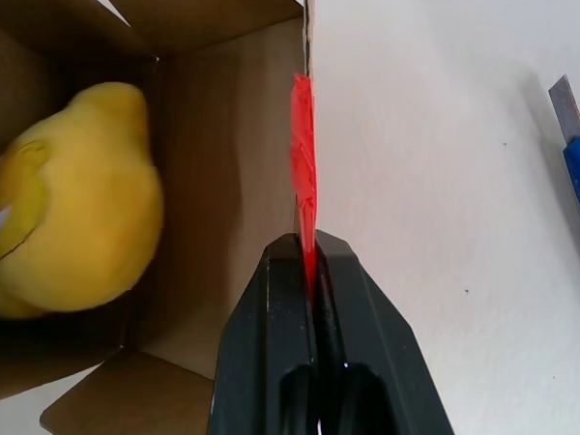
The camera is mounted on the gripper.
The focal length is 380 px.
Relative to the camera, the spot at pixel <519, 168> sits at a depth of 0.169 m.
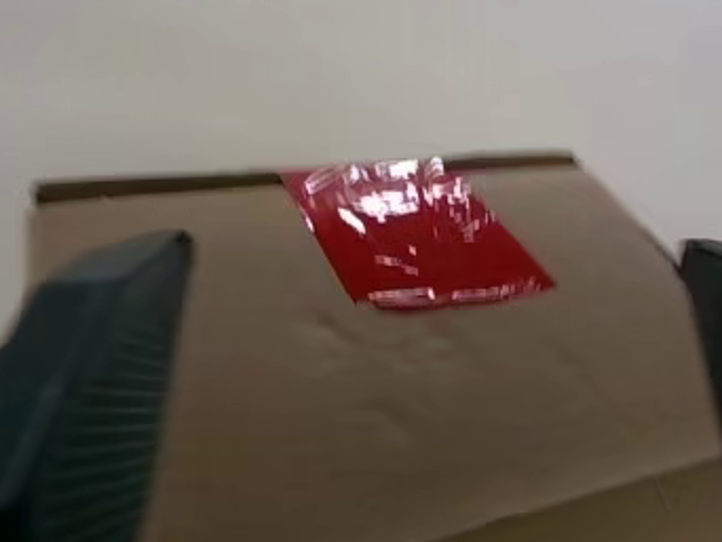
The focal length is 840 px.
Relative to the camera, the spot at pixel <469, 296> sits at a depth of 0.151 m.
